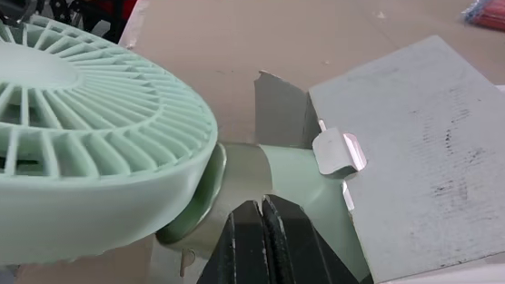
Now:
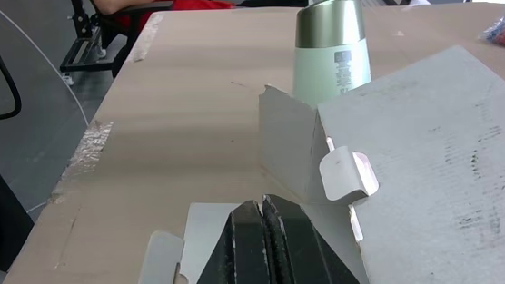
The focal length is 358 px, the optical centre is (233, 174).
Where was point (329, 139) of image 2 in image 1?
[321, 121]
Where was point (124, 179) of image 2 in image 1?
hidden
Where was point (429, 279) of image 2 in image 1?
[409, 239]
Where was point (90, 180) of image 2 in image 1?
hidden
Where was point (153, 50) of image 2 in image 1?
[142, 38]
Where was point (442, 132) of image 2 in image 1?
[420, 113]
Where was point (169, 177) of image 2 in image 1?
hidden
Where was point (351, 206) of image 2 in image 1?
[343, 180]
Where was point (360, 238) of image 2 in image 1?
[351, 207]
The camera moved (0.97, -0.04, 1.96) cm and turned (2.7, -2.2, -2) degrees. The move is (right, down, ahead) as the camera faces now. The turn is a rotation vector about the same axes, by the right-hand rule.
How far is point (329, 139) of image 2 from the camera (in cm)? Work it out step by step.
In image 1: (321, 121)
Lens distortion: small
Without the rotation = (321, 121) rotated by (-2.7, 2.2, 2) degrees = (337, 141)
Parallax in x = 337 - 329 = 8 px, too small to triangulate
Depth by eye ≈ 19.4 cm
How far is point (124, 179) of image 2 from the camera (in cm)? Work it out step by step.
In image 1: hidden, so can't triangulate
Depth by eye ≈ 29.0 cm
